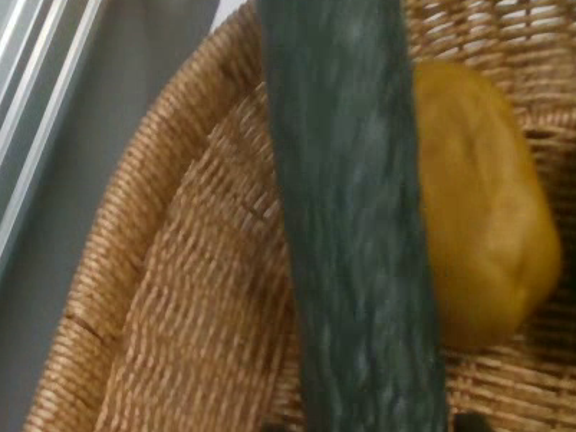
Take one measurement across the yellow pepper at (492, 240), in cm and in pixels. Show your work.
True size ≈ 8.2 cm
Endpoints: (465, 67), (508, 338)
Size in pixels = sqrt((508 - 465)^2 + (338 - 67)^2) = 274 px
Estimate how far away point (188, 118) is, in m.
0.284
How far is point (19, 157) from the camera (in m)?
0.374
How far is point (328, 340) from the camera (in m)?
0.166
